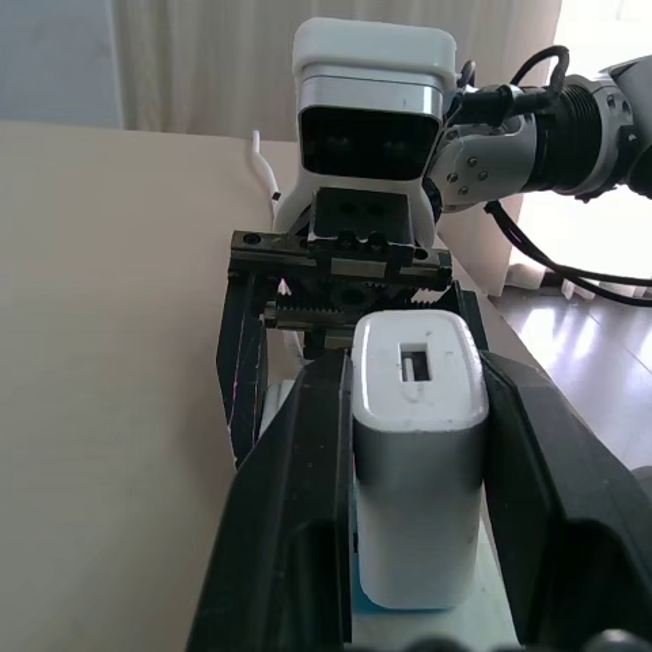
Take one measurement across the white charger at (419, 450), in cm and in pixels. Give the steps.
Real size ≈ 6.0 cm
Opposite edges: (419, 310), (419, 610)
Size in pixels = 610 - 310 = 300 px
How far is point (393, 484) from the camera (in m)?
0.088
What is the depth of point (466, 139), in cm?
26.5
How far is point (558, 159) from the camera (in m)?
0.284
